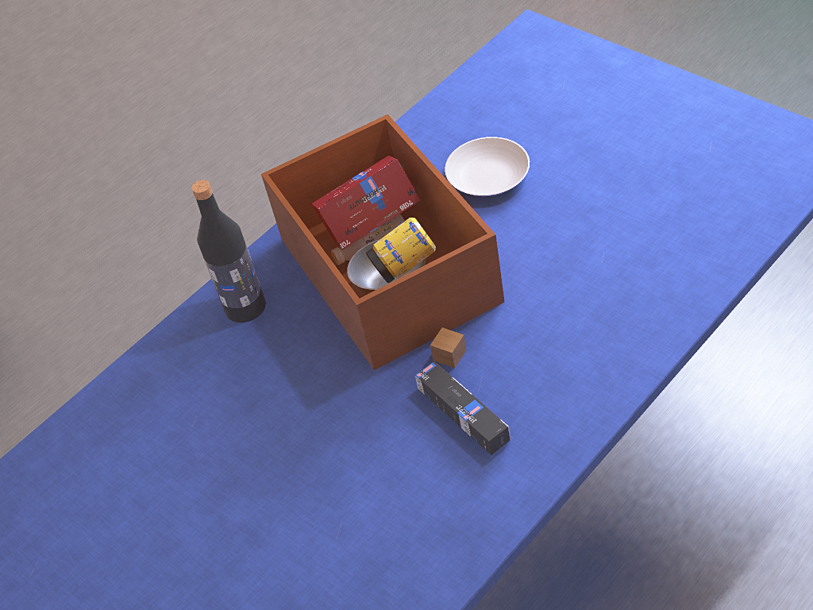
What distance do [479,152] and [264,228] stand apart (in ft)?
3.344

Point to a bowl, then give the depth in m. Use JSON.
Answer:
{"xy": [487, 166], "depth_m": 2.389}

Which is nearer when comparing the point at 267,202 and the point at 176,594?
the point at 176,594

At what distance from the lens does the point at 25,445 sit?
2110 mm

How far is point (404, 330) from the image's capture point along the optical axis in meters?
2.078

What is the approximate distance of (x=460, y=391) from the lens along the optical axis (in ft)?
6.568

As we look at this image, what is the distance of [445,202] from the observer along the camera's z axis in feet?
7.139

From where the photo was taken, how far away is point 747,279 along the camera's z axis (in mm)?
2118

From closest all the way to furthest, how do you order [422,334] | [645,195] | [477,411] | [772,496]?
1. [477,411]
2. [422,334]
3. [645,195]
4. [772,496]

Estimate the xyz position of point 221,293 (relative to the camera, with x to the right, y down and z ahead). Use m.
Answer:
(-0.324, -0.020, 2.173)

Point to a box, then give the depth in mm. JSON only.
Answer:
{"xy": [366, 202], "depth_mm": 2193}

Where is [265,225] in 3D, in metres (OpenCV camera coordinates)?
(-0.373, -0.209, 3.286)

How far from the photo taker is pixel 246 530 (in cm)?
193.3

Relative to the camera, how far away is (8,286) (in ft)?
10.752

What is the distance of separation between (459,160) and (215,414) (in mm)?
695

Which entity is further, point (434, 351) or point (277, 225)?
point (277, 225)

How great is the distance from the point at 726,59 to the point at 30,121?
2.039 m

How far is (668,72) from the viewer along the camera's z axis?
249.8 centimetres

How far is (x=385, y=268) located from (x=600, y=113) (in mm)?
642
